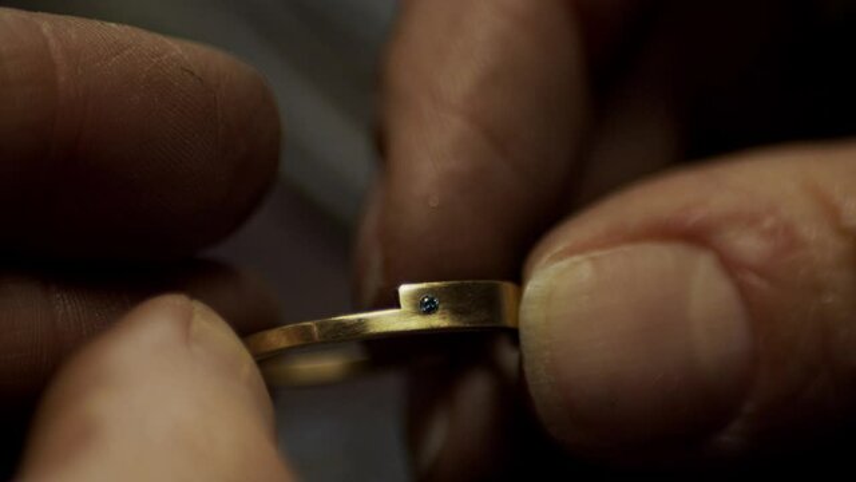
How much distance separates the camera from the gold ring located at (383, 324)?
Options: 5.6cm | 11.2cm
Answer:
11.2cm
